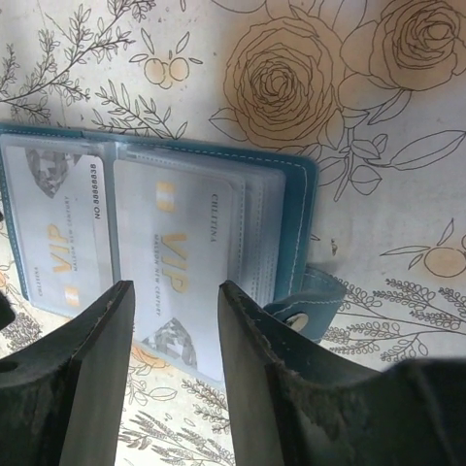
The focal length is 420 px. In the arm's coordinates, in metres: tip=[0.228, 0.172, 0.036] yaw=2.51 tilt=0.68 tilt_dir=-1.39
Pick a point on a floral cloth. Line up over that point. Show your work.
Floral cloth: pixel (414, 91)
Where the gripper would land: (200, 266)
Gap right in the image ≈ 0.060 m
Gap up in the image ≈ 0.066 m
Image right, in the arm's axes = (cos(yaw), sin(yaw)) = (cos(2.51), sin(2.51)) = (-0.807, 0.590)
Image up, in the arm's axes = (-sin(yaw), cos(yaw)) = (-0.590, -0.807)
Move = gap right × image right + gap up × image up = 0.060 × (-0.807, 0.590) + 0.066 × (-0.590, -0.807) = (-0.087, -0.018) m
New position = tip + move = (0.228, 0.172) + (-0.087, -0.018) = (0.141, 0.154) m
Length of the move = √((-0.087)² + (-0.018)²) = 0.089 m
Already lined up (within 0.02 m)? 0.089 ≥ 0.02, so no
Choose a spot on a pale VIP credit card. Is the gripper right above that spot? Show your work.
Pale VIP credit card: pixel (53, 177)
Where the gripper would land: (200, 266)
Gap right in the image ≈ -0.076 m
Gap up in the image ≈ 0.025 m
Image right, in the arm's axes = (cos(yaw), sin(yaw)) = (cos(2.51), sin(2.51)) = (-0.807, 0.590)
Image up, in the arm's axes = (-sin(yaw), cos(yaw)) = (-0.590, -0.807)
Move = gap right × image right + gap up × image up = -0.076 × (-0.807, 0.590) + 0.025 × (-0.590, -0.807) = (0.047, -0.065) m
New position = tip + move = (0.228, 0.172) + (0.047, -0.065) = (0.275, 0.107) m
Length of the move = √(0.047² + (-0.065)²) = 0.080 m
Lined up (within 0.02 m)? 0.080 ≥ 0.02, so no
